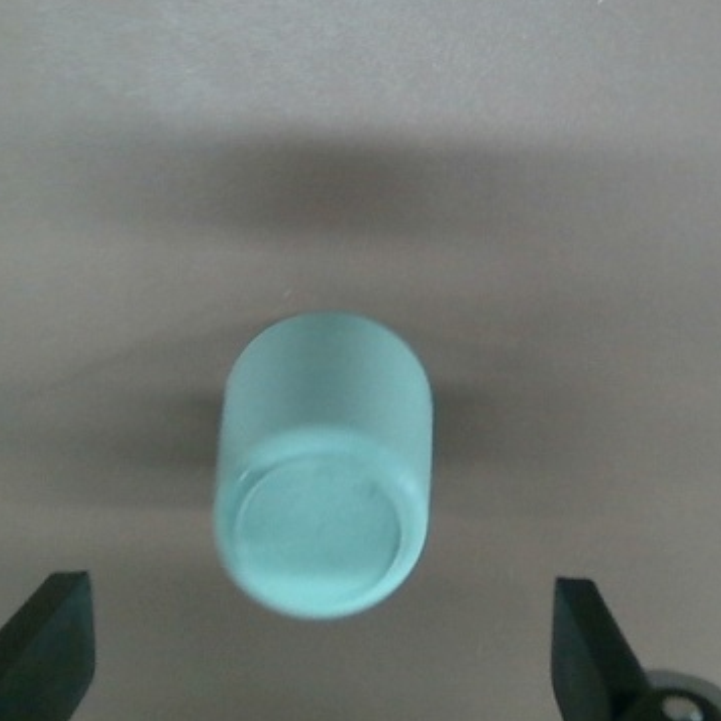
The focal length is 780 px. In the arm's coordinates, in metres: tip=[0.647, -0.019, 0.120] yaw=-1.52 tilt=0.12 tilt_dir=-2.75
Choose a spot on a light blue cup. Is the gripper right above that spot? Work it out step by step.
Light blue cup: at (326, 421)
Spot straight below the gripper: (333, 502)
Error right in the image: about -0.001 m
Error up in the image: about 0.019 m
Image right, in the arm's axes = (cos(yaw), sin(yaw)) = (cos(-1.52), sin(-1.52)) = (0.051, -0.999)
Image up, in the arm's axes = (-sin(yaw), cos(yaw)) = (0.999, 0.051)
Move = error right * image right + error up * image up = -0.001 * (0.051, -0.999) + 0.019 * (0.999, 0.051) = (0.019, 0.002) m
Goal = tip + move = (0.647, -0.019) + (0.019, 0.002) = (0.666, -0.017) m
Distance to move = sqrt(0.019^2 + 0.002^2) = 0.019 m
Lined up (within 0.02 m)? 0.019 < 0.02, so yes
